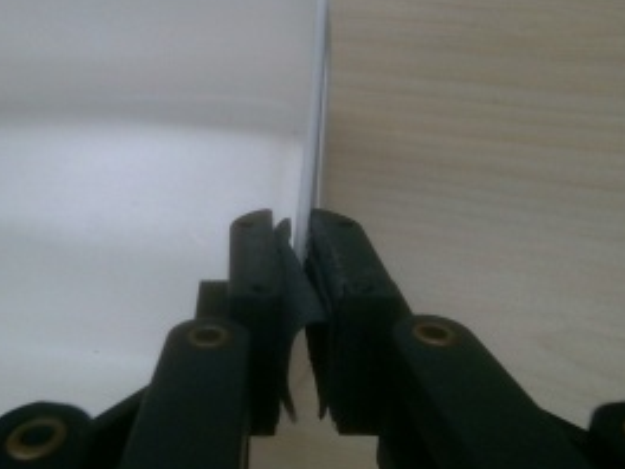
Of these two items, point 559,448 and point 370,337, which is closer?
point 559,448

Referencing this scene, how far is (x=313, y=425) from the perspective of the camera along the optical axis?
23.7cm

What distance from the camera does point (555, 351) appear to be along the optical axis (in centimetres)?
23.9

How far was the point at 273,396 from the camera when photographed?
0.082 metres

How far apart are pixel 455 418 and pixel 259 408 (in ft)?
0.107

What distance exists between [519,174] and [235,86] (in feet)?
0.478

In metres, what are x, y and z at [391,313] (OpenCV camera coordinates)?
(0.012, 0.012, 0.081)

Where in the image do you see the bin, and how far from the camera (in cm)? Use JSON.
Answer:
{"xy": [39, 50], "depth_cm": 25.6}

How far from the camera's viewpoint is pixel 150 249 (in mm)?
260

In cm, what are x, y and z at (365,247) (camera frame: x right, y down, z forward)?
(0.9, 0.2, 9.4)

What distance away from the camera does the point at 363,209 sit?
0.258m

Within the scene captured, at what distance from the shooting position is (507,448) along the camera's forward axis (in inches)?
2.25

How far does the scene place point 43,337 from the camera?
24.7 centimetres

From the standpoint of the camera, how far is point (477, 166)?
0.260m

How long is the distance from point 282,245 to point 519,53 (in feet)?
0.743

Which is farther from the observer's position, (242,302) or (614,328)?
(614,328)

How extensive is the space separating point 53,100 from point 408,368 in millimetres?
282

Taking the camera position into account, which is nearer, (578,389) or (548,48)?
(578,389)
